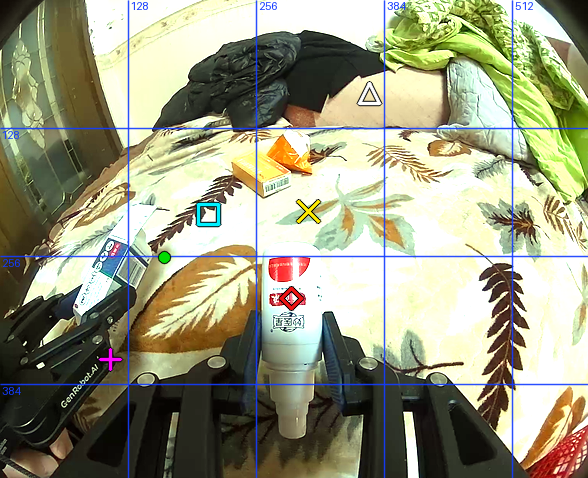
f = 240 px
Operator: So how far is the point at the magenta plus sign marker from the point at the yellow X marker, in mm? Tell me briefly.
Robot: My estimate is 243 millimetres.
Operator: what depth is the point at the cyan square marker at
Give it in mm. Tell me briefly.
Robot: 296 millimetres from the camera.
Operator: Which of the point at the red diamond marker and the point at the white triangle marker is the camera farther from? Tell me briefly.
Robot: It's the point at the white triangle marker.
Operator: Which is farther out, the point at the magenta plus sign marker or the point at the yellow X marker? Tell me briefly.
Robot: Probably the point at the yellow X marker.
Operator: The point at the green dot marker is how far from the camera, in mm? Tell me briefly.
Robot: I'd say 239 millimetres.
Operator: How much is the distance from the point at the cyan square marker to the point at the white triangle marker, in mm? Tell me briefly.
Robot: The distance is about 542 millimetres.
